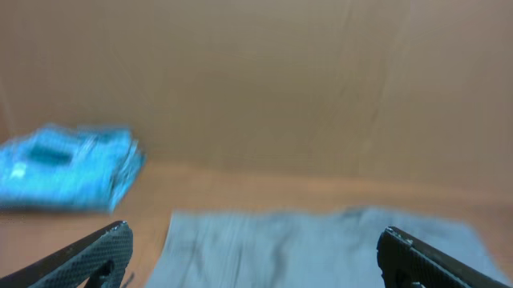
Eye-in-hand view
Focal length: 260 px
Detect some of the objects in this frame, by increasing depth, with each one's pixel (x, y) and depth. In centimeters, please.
light blue cloth: [218, 250]; 35.6 cm
folded blue cloth: [54, 167]; 44.6 cm

